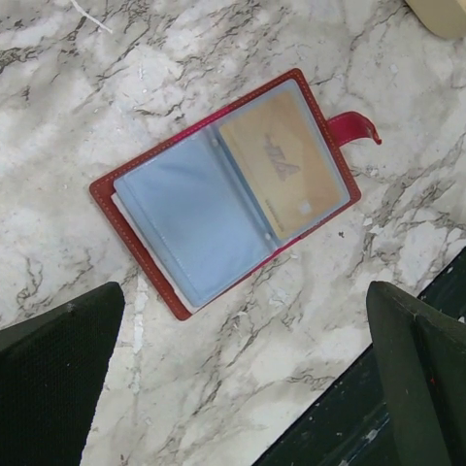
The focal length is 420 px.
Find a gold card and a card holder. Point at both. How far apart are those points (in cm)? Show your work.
Gold card: at (268, 135), depth ~ 27.5 cm
Card holder: at (211, 203), depth ~ 26.7 cm
Offset across the image ~ 5.8 cm
Depth offset = 27.5 - 26.7 = 0.8 cm
Total distance = sqrt(offset across the image**2 + depth offset**2) = sqrt(5.8**2 + 0.8**2) = 5.9 cm
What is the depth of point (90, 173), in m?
0.248
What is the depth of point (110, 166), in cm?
25.1
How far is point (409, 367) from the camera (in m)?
0.109
